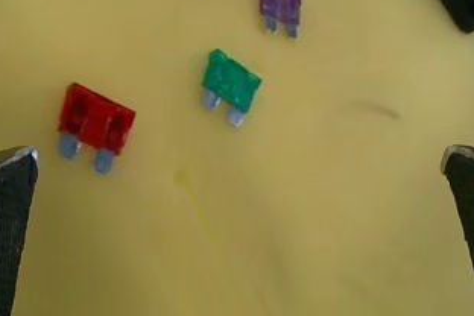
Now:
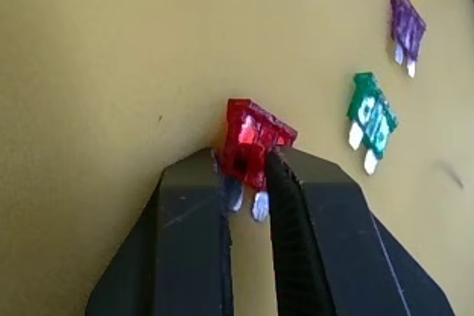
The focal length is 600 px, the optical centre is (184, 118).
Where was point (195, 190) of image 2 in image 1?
on the gripper
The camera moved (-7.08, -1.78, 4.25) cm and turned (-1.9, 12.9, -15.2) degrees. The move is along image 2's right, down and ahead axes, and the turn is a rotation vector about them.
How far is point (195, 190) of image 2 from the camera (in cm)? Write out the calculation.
In image 1: it moves with the camera, so can't triangulate
Depth by eye ~ 8.2 cm
